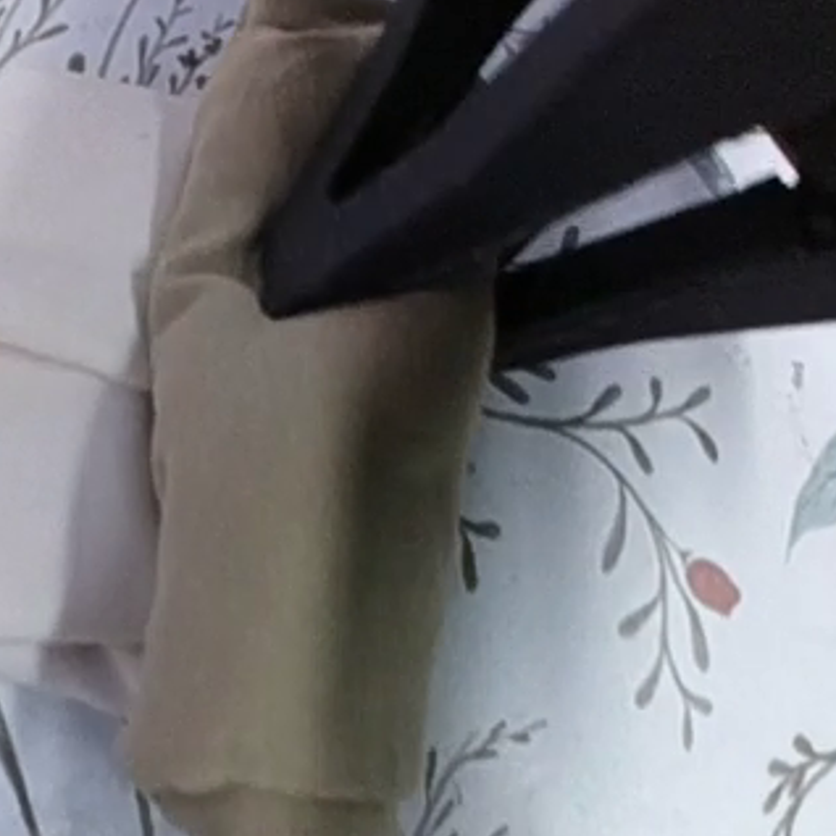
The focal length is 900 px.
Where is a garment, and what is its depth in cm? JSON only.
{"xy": [311, 442], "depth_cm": 8.7}
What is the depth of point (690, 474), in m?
0.135
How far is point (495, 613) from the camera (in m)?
0.125
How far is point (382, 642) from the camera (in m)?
0.089
